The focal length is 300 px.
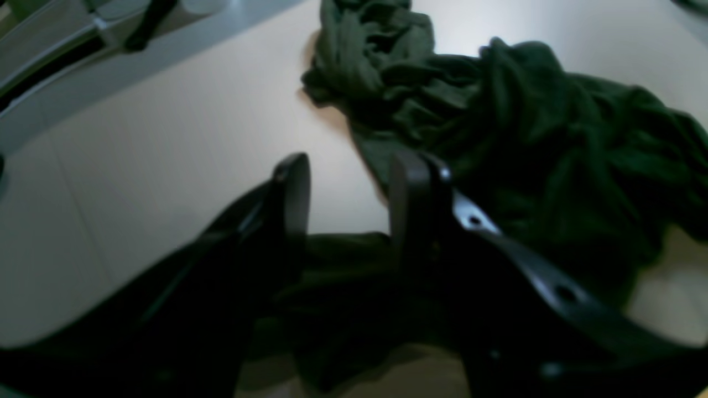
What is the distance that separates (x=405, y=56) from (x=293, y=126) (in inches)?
5.36

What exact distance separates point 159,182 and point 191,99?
0.378 ft

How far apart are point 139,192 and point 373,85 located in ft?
0.81

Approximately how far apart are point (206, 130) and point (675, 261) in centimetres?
44.4

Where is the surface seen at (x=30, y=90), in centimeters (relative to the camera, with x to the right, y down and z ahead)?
(-42.0, -14.2, 37.3)

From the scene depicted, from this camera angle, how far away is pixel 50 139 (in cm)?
32.7

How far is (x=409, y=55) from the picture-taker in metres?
0.30

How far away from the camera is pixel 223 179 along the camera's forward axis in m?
0.29

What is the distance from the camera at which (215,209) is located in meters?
0.27

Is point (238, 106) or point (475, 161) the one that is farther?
point (238, 106)

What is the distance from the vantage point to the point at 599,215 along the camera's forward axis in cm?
22.2

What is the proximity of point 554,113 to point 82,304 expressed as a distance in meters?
0.40

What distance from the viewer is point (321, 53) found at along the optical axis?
316 millimetres

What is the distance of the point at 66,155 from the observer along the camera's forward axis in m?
0.32

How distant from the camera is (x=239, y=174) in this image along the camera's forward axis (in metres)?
0.29

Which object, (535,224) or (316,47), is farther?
(316,47)

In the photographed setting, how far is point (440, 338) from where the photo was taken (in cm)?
20.9

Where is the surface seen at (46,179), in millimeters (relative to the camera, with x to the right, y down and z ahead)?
(-319, -23, 300)

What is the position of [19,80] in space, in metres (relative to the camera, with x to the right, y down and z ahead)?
(-0.450, -0.160, 0.386)

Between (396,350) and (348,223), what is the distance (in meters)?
0.11
